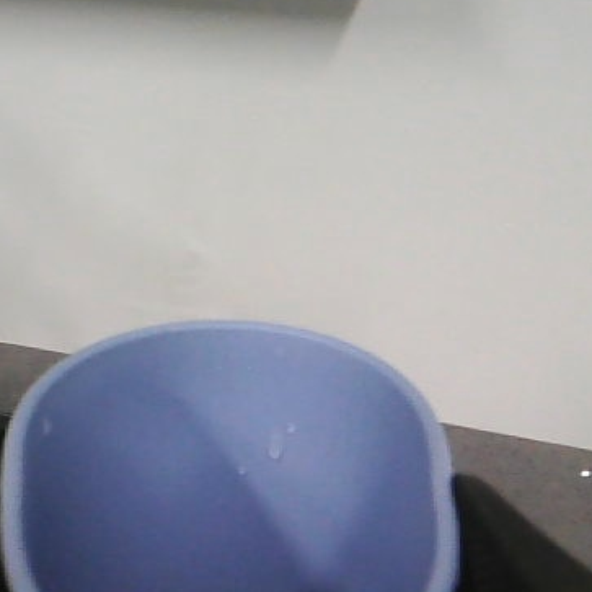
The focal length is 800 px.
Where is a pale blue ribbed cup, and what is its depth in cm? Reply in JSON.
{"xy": [230, 527], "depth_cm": 13.6}
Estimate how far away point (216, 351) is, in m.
0.13
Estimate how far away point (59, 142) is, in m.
0.57
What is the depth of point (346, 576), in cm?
12.7
